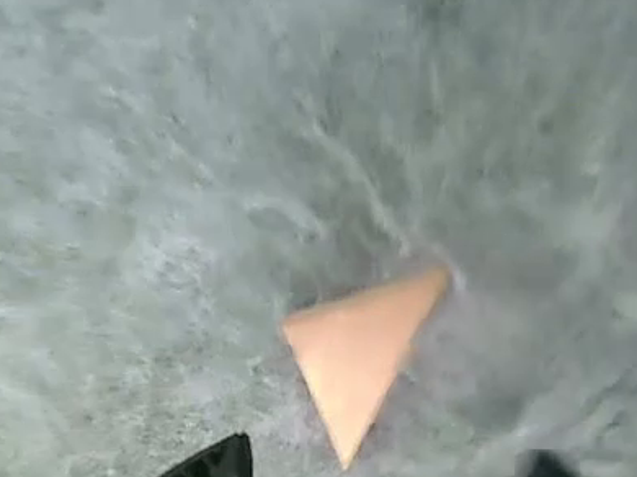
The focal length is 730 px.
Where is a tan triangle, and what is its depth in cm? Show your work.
Location: (351, 343)
Edge pixels: (292, 313), (397, 370)
Size in the image = √((397 − 292)² + (370 − 313)²) = 119 px
True size ≈ 2.6 cm
Depth = focal length × true size / size in the image = 730 × 2.6 / 119 = 15.9 cm
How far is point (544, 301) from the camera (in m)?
0.152
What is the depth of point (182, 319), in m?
0.168
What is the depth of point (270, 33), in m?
0.155
